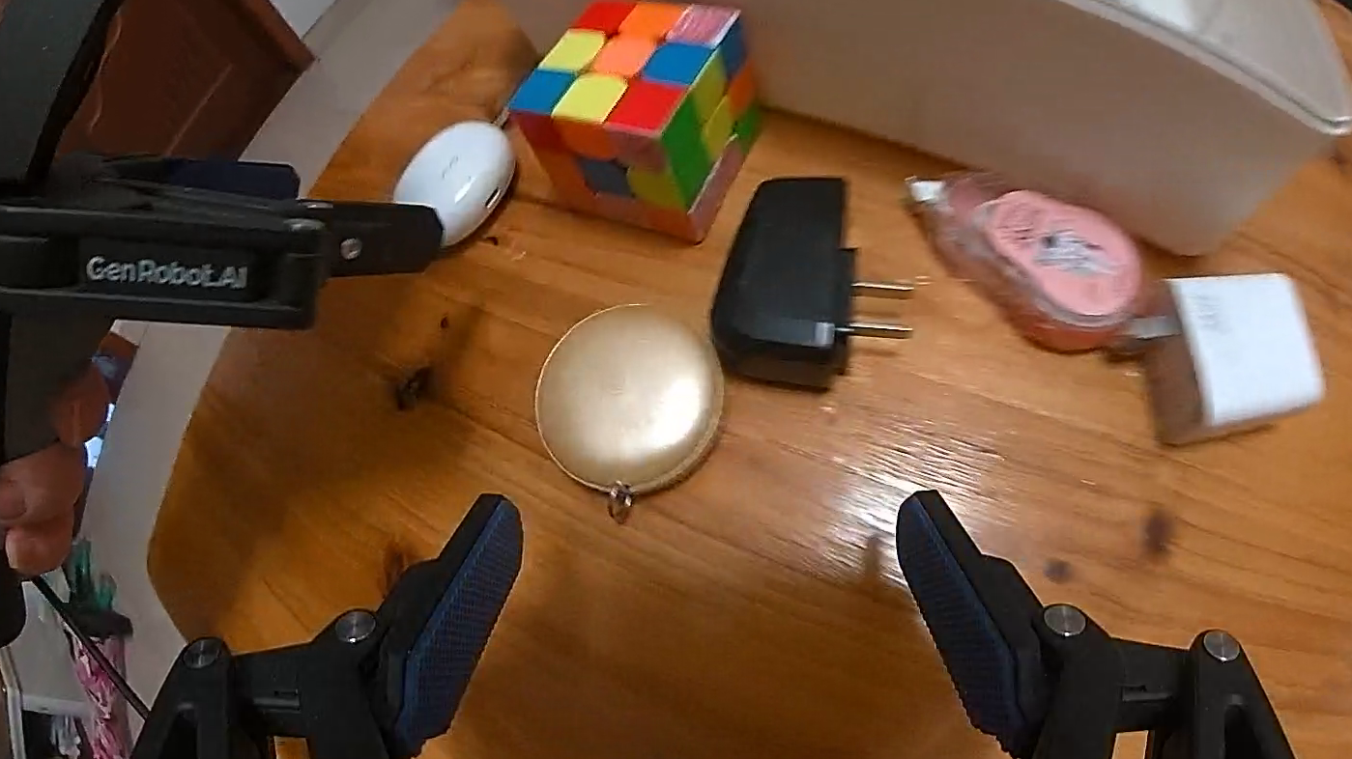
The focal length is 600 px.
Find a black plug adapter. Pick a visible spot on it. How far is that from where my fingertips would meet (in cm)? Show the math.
Where the fingertips would meet: pixel (717, 506), depth ≈ 12.9 cm
Black plug adapter: pixel (786, 294), depth ≈ 15.2 cm
Ahead = object depth - fingertip depth = 15.2 - 12.9 = 2.3 cm
Right of the fingertips ≈ 1.8 cm
Down from the fingertips ≈ -4.9 cm
Distance = √(ahead² + right² + down²) = √(2.3² + 1.8² + (-4.9)²) = 5.7 cm
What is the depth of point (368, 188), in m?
0.236
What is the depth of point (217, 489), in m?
0.188
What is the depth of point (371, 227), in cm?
12.8
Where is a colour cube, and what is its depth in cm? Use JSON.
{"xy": [641, 120], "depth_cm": 14.6}
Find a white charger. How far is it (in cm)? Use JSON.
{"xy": [1204, 342], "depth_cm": 12.2}
